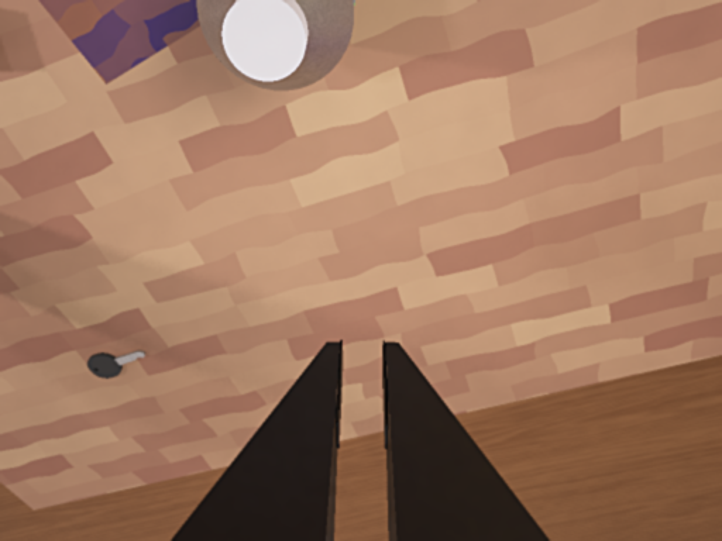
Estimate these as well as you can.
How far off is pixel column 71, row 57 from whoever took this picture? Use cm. 34.4 centimeters
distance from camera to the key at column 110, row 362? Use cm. 48.7 centimeters
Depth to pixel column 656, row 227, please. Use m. 0.421 meters
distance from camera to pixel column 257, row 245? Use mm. 425 millimeters
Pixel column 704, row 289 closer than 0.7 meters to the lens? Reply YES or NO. YES
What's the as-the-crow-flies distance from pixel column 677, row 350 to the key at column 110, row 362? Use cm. 48.0 centimeters
